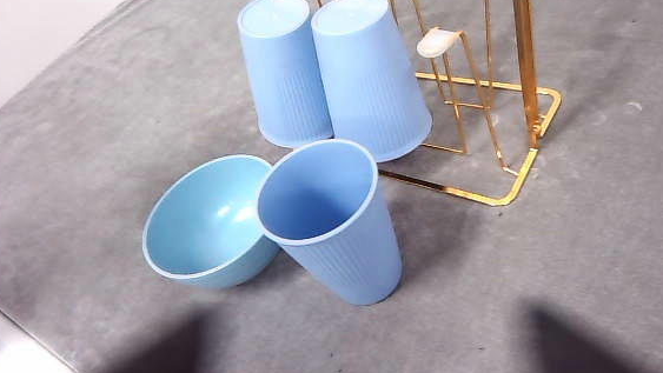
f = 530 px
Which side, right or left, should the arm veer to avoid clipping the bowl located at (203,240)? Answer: Right.
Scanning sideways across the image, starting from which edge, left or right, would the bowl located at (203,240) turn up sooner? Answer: Left.
